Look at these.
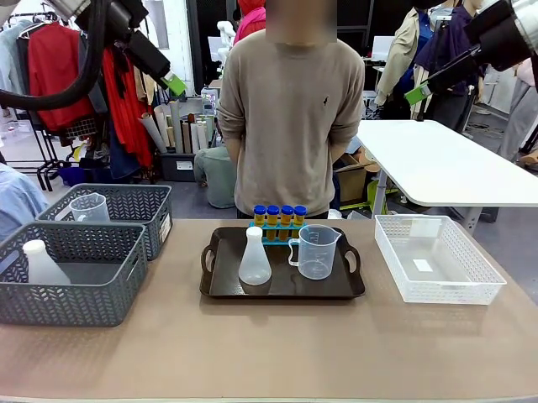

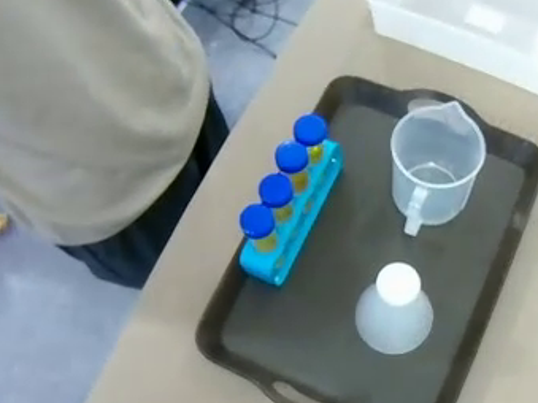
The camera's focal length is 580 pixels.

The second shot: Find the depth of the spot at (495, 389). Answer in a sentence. As far as I can tell, the spot at (495, 389) is 56.4 centimeters from the camera.
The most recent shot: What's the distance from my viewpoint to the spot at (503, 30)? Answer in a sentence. The estimated depth of the spot at (503, 30) from the camera is 74.6 centimeters.
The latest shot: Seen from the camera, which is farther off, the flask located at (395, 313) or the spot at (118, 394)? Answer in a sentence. Between the flask located at (395, 313) and the spot at (118, 394), the one lying at greater depth is the spot at (118, 394).
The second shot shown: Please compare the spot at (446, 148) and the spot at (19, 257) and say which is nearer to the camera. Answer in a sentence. Measured from the camera, the closer of the spot at (446, 148) and the spot at (19, 257) is the spot at (446, 148).
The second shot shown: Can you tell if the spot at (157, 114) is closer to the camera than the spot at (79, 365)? Yes.
